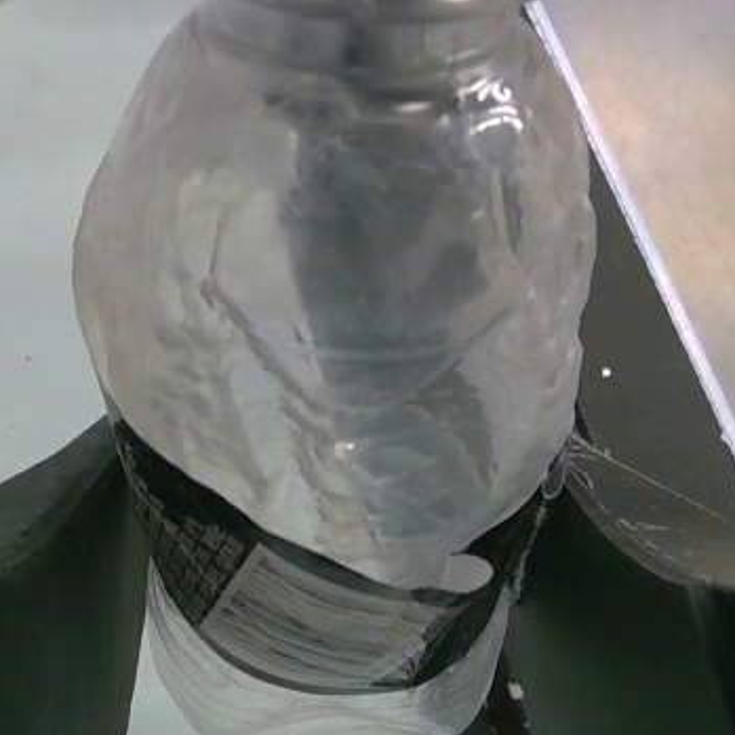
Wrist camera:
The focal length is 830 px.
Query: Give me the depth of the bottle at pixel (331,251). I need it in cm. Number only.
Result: 7.4
